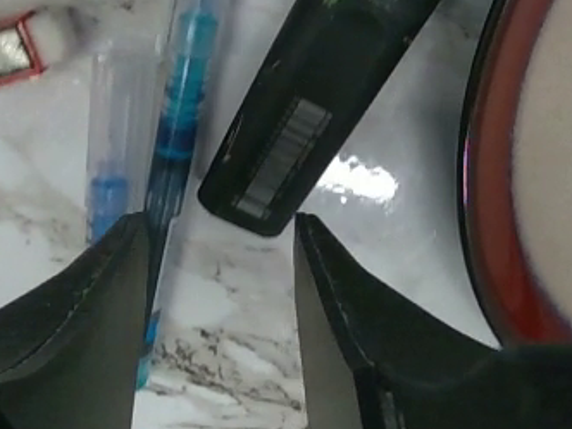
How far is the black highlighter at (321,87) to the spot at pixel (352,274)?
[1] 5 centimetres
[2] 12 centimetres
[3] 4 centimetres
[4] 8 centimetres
[1]
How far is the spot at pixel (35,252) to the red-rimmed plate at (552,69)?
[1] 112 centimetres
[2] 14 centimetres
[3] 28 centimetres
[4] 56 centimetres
[2]
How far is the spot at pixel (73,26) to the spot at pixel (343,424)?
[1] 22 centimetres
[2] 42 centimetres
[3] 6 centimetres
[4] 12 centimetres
[4]
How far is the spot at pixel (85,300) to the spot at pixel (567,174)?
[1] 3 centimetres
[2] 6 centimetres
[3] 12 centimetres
[3]
